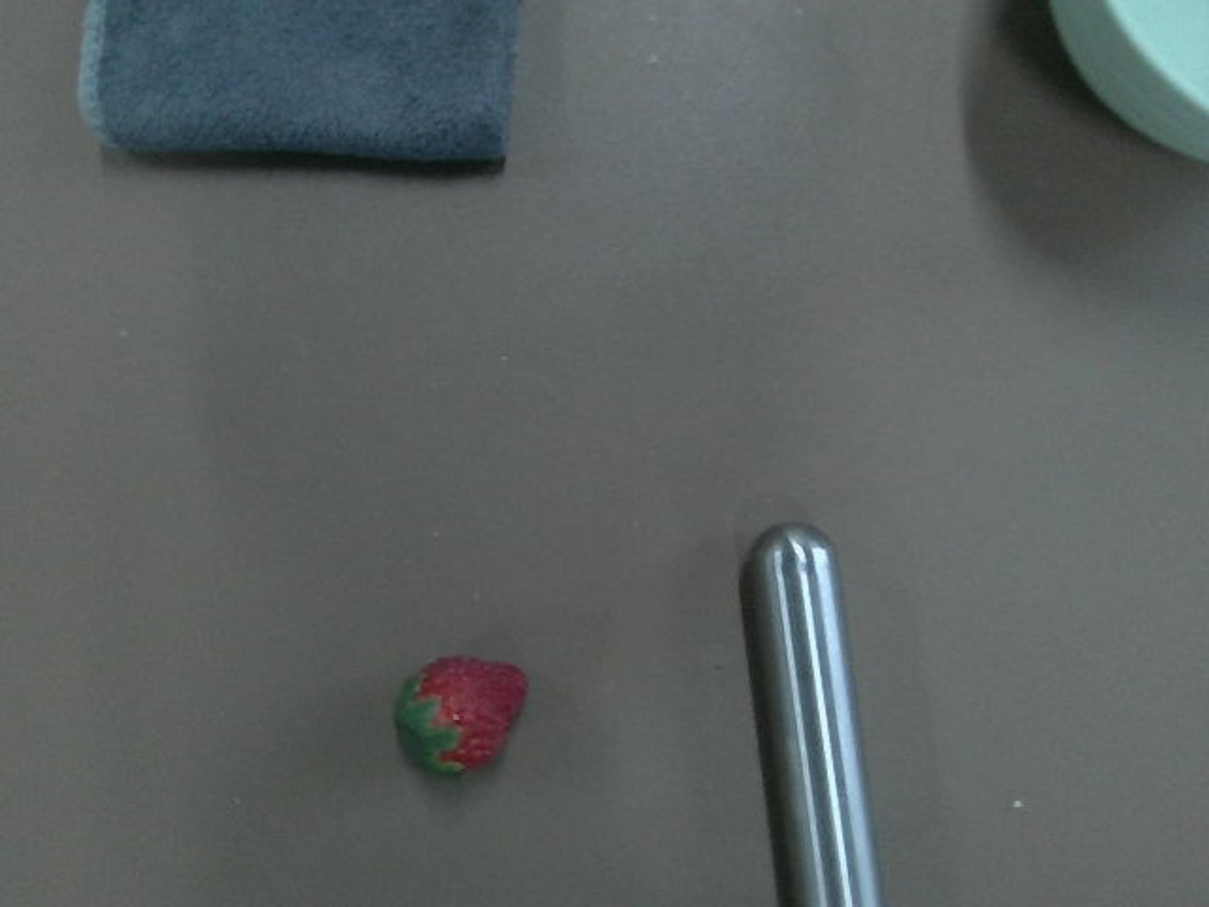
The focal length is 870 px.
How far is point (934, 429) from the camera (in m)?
0.26
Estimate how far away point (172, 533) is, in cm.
26.0
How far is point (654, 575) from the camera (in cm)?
25.9
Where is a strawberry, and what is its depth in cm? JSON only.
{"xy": [456, 709], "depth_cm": 23.2}
